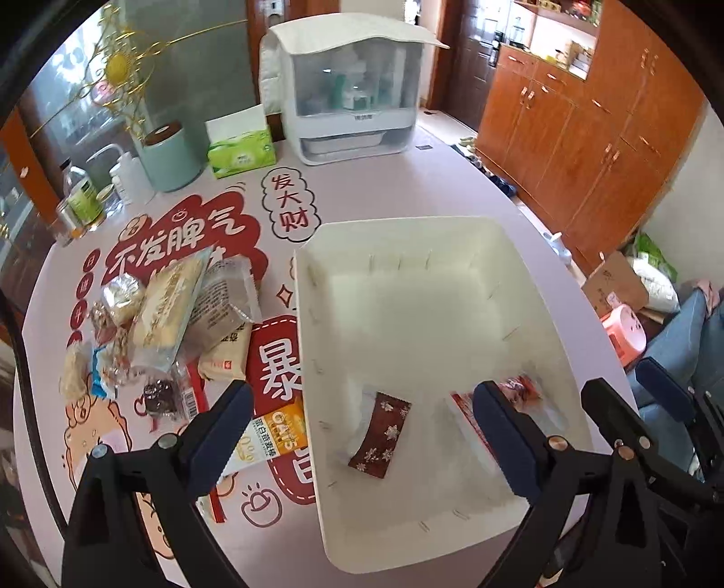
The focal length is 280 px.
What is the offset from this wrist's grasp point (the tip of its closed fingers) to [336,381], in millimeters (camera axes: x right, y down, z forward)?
(-24, 42, 148)

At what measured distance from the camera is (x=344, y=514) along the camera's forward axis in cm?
20.8

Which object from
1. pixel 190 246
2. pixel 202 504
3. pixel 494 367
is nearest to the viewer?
pixel 202 504

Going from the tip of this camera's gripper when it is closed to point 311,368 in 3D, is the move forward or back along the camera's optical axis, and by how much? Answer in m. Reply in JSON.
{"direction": "forward", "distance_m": 0.099}

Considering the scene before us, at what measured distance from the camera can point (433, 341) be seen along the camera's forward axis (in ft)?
1.008

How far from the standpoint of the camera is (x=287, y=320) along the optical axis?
0.315 meters

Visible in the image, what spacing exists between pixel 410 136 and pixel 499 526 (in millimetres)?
652

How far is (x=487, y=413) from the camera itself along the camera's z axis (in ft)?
0.313

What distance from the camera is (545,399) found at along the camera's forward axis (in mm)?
219

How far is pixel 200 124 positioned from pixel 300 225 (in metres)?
0.405

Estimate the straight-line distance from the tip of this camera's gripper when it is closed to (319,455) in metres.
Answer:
0.098

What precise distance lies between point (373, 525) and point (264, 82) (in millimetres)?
697

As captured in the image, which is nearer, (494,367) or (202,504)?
(202,504)

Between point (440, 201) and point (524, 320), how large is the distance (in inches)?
10.37

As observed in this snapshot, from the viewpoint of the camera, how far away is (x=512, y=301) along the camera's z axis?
0.287m

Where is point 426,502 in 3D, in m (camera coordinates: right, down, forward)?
(0.065, 0.191, 0.218)

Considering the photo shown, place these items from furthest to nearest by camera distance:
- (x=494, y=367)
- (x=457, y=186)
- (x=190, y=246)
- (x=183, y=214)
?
(x=457, y=186), (x=183, y=214), (x=190, y=246), (x=494, y=367)

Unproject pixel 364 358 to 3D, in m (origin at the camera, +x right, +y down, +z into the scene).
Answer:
(0.004, 0.055, 0.295)

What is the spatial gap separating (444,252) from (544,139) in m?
1.691

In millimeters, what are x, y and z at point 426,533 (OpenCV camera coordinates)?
(65, 222, 201)

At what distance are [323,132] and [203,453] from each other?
1.593 feet

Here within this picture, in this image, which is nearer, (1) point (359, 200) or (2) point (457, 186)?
(1) point (359, 200)

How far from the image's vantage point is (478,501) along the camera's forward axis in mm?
215

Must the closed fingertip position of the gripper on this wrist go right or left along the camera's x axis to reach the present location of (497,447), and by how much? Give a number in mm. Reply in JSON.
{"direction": "right", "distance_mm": 49}

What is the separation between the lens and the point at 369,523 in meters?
0.207

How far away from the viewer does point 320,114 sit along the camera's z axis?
38.4 centimetres

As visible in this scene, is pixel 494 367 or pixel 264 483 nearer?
pixel 264 483
